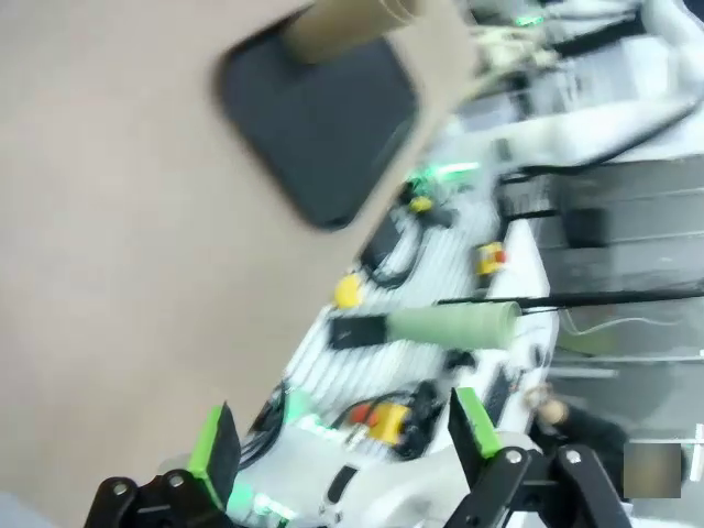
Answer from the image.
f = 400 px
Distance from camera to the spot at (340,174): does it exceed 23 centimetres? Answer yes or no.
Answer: Yes.
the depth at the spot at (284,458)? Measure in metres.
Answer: 0.518 metres.
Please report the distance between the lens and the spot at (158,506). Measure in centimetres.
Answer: 8.1 centimetres.
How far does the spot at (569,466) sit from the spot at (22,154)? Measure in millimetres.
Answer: 378 millimetres.
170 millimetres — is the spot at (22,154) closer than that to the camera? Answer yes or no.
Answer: No.
